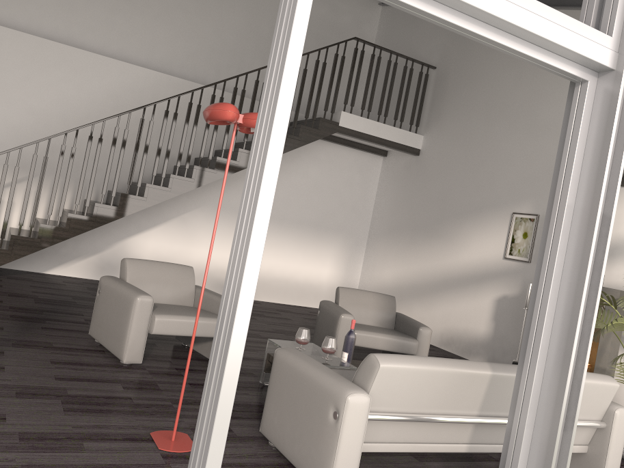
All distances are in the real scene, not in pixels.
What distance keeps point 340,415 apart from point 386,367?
31 centimetres

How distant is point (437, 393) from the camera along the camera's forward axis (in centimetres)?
313

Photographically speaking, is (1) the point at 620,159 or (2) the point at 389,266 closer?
(1) the point at 620,159

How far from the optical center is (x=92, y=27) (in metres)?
8.86

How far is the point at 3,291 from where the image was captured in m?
6.27

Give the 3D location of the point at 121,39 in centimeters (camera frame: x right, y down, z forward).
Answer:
(-289, -296, 906)

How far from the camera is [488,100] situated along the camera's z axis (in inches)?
324

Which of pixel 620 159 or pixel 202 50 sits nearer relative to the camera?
pixel 620 159

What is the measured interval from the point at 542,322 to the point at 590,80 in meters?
1.15

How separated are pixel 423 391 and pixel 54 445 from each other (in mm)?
1806

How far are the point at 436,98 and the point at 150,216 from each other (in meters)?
4.62

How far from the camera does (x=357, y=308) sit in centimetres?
631

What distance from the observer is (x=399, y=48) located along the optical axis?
1036 cm

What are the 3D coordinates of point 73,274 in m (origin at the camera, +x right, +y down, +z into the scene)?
(-3.21, 0.54, 8.15)

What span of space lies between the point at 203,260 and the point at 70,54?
3.36 m

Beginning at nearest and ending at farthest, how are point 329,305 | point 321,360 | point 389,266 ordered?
point 321,360 → point 329,305 → point 389,266

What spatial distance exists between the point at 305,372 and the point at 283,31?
1.81m

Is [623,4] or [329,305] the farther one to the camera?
[329,305]

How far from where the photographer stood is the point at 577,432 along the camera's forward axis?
376 centimetres

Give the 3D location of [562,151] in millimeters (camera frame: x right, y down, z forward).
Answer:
(1217, -402, 2940)

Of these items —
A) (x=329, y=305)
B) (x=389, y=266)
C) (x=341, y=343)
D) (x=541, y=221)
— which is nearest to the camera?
(x=341, y=343)

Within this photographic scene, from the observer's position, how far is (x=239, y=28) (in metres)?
9.90

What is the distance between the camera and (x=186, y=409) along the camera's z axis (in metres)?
3.78
